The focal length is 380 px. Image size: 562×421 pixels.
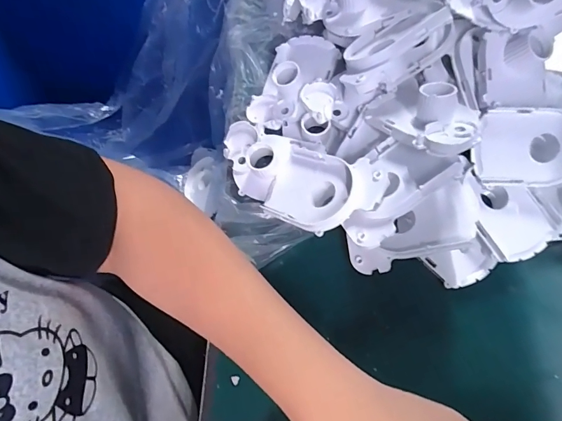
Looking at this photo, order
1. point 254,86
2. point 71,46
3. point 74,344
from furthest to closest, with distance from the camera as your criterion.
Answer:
point 71,46, point 254,86, point 74,344

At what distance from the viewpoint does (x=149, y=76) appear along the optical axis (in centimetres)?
71.8

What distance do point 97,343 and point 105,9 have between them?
0.68 metres

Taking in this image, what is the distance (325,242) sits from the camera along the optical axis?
0.32 meters

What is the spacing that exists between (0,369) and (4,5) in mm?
831

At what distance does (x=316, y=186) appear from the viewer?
315mm

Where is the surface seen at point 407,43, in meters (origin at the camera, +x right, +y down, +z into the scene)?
(0.097, -0.128, 0.288)

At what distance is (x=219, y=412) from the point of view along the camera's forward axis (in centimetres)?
30.0

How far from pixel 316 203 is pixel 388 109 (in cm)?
10.2

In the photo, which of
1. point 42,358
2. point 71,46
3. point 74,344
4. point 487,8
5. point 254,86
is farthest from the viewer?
point 71,46

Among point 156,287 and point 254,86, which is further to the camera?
point 254,86

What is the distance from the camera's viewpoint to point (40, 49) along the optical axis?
852 millimetres

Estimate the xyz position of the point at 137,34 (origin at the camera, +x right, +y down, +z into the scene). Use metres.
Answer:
(-0.286, -0.350, 0.761)

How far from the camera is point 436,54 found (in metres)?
0.32

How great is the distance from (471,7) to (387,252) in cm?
20.4

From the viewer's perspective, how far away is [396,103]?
32.5 cm

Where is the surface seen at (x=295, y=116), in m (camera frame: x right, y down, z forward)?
(0.014, -0.091, 0.362)

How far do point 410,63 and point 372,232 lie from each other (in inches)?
6.14

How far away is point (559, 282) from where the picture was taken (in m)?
0.33

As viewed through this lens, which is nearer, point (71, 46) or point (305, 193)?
point (305, 193)

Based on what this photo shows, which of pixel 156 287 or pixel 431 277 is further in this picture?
pixel 431 277

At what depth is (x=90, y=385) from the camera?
0.25 metres

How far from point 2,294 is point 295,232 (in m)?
0.20
